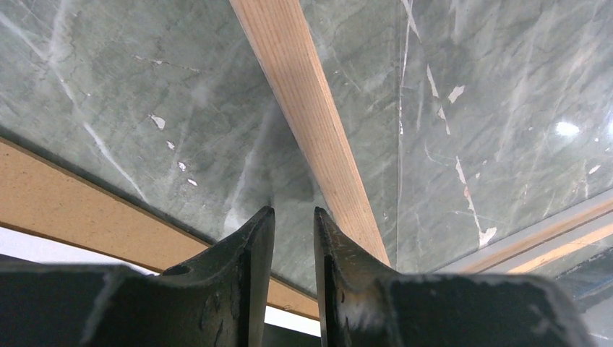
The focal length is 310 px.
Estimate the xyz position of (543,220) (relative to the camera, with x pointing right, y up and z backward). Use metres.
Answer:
(0.176, -0.033, -0.228)

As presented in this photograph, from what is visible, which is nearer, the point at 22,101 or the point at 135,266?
the point at 22,101

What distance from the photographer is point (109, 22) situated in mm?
95

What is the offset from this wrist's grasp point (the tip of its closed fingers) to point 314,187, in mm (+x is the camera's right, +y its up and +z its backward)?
(11, 12, -5)

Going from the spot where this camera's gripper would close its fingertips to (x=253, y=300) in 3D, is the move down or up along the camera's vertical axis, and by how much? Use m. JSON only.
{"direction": "down", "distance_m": 0.020}

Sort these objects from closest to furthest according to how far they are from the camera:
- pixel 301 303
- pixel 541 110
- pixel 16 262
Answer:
pixel 16 262
pixel 541 110
pixel 301 303

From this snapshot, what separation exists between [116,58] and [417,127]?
0.413ft

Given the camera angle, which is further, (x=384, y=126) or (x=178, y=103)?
(x=384, y=126)

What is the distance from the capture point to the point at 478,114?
15.4 cm

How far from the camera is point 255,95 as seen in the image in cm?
12.0

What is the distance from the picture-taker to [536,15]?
5.14 inches

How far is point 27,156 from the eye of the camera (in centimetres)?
10.7

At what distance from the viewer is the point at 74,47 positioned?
0.096m

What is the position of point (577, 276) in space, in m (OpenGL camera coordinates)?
(0.266, -0.099, -0.302)

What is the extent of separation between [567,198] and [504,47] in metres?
0.147

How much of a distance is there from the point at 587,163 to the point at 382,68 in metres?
0.173

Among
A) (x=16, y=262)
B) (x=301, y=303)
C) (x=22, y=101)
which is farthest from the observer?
(x=301, y=303)

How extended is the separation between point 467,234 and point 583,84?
107mm

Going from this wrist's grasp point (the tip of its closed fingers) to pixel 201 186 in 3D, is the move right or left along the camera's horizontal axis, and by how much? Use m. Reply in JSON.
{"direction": "left", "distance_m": 0.040}

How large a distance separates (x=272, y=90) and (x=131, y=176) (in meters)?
0.067

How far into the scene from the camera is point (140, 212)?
0.132 m

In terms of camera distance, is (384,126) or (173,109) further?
(384,126)

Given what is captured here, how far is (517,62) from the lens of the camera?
0.465ft

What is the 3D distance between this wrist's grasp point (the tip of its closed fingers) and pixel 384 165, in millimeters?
52

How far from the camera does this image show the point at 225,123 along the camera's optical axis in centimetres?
12.3

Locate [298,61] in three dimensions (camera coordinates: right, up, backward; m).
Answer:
(-0.003, 0.042, -0.114)

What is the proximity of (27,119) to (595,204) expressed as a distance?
0.330 meters
